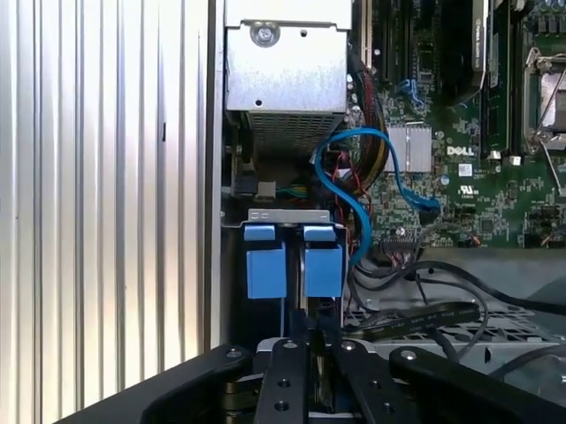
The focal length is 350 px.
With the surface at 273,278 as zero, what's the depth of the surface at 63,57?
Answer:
5.6 in
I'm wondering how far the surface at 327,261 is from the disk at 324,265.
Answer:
0.1 in
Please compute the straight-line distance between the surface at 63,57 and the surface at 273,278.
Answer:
12.2 in
